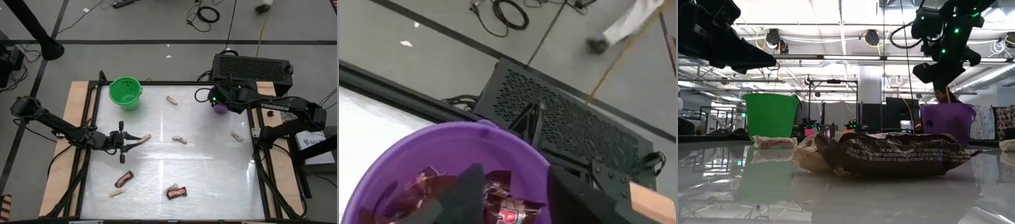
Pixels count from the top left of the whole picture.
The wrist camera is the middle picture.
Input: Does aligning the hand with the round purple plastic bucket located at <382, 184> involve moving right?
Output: nope
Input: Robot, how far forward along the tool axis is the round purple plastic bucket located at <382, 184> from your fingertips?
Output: 1.8 inches
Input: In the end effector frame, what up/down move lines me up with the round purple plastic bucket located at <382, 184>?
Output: 1.4 inches down
